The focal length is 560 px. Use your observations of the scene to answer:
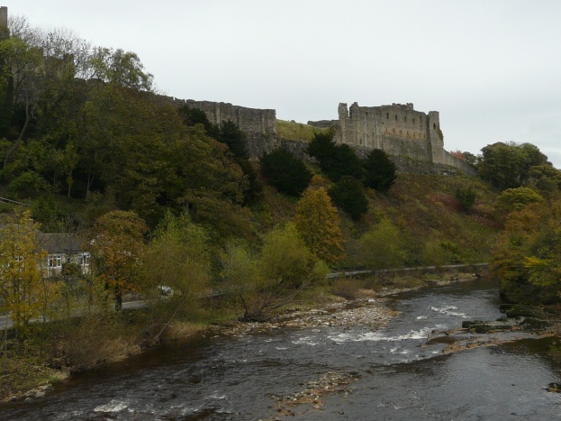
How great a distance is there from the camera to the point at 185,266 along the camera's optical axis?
2872 cm

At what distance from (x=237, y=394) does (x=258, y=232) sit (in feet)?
102

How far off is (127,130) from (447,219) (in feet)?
141

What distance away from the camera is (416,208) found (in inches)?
2764

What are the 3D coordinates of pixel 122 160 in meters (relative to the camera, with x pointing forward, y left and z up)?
(43.04, 12.16, 3.91)

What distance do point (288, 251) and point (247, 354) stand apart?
40.9 feet

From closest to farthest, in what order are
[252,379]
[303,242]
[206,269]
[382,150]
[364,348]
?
1. [252,379]
2. [364,348]
3. [206,269]
4. [303,242]
5. [382,150]

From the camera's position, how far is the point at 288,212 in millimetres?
57730

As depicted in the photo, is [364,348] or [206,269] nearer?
[364,348]

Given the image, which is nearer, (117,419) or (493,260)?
(117,419)

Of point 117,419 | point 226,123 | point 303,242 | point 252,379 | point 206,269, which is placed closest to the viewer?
point 117,419

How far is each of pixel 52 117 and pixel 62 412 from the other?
35.4m

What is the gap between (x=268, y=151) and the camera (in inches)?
2618

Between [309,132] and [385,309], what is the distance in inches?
1652

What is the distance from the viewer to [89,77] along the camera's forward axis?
50730 mm

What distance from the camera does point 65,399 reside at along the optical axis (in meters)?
19.3

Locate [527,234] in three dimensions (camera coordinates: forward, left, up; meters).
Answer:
(42.13, -18.82, -1.83)

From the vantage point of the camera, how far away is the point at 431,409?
699 inches

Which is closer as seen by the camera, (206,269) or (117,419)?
(117,419)

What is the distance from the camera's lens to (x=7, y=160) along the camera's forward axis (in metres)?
45.3

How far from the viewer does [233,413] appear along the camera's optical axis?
17.8m

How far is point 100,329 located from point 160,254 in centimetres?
529

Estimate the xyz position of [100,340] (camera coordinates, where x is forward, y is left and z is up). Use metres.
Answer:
(23.99, 7.53, -5.39)
